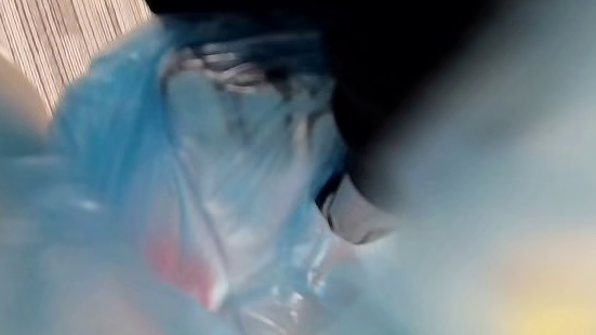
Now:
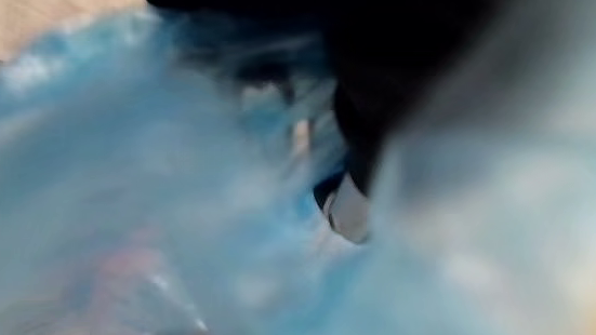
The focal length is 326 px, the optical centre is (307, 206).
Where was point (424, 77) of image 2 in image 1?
on the gripper
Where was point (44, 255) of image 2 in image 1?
out of view
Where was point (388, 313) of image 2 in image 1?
out of view
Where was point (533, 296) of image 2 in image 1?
out of view
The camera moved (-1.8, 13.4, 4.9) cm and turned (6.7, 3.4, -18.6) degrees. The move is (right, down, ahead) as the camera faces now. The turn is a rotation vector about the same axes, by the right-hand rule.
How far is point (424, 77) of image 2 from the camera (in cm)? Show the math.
Match in image 1: it moves with the camera, so can't triangulate
Estimated depth ~ 7.1 cm
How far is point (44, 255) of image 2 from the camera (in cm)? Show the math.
Match in image 1: out of view, so can't triangulate
Estimated depth ~ 9.5 cm
